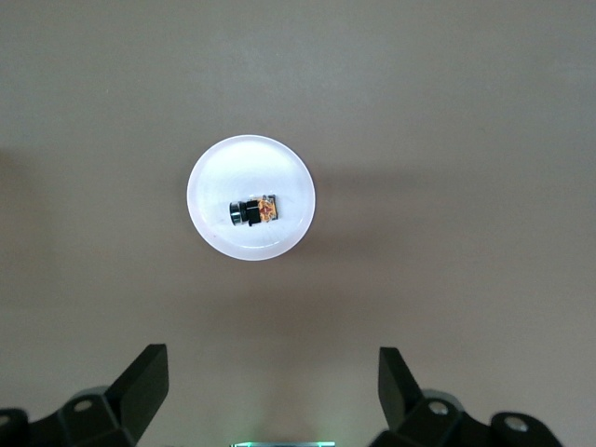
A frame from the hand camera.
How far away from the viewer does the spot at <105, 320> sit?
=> The depth is 23.5 inches.
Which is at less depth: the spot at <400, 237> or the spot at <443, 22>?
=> Looks like the spot at <443, 22>.
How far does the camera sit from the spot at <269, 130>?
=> The camera is 20.1 inches from the spot at <269, 130>.
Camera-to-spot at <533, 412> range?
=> Somewhere near 25.1 inches.
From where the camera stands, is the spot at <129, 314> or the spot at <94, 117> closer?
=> Closer: the spot at <94, 117>
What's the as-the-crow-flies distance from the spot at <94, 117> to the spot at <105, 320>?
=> Straight line: 12.8 inches.
